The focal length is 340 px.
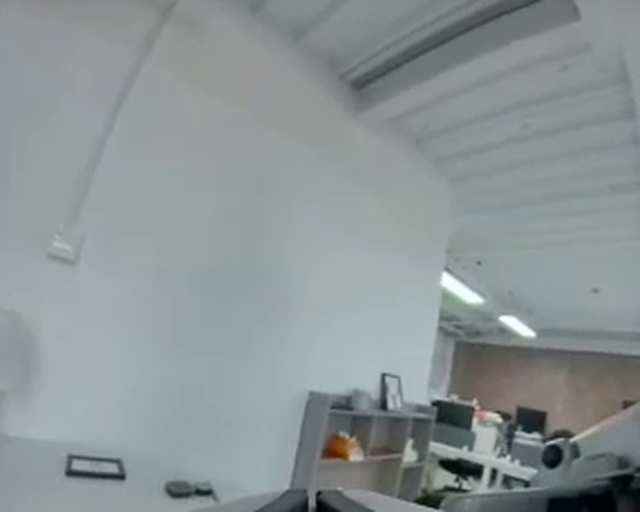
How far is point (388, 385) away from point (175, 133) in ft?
5.156

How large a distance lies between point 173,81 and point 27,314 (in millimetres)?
995

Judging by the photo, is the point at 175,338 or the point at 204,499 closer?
the point at 204,499

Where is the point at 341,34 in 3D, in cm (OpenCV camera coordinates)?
(11.4, -112.4, 162.6)

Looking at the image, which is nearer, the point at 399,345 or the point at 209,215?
the point at 209,215

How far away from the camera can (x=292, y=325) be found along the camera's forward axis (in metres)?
1.426

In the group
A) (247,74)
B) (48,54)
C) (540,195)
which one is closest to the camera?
(48,54)

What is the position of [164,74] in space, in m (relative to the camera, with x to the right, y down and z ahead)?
(-0.584, -0.726, 1.210)

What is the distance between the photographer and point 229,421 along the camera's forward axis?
3.819ft

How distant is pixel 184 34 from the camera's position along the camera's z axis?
4.222 ft

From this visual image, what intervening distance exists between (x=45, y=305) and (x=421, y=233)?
6.577ft

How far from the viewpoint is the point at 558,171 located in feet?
6.353

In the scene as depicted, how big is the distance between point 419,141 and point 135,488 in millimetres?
2253

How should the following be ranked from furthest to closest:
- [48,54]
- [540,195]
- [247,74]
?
[540,195] > [247,74] > [48,54]

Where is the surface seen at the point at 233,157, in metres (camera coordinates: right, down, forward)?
(-0.343, -0.407, 1.359)

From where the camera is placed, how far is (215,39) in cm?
137.9

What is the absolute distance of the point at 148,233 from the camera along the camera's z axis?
1.097 metres

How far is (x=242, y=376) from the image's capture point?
1.235 meters

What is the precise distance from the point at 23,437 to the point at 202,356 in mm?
659

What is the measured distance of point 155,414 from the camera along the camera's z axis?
0.992 metres

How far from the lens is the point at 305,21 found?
5.146ft

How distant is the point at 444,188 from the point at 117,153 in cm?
208.7

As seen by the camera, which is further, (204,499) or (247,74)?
(247,74)
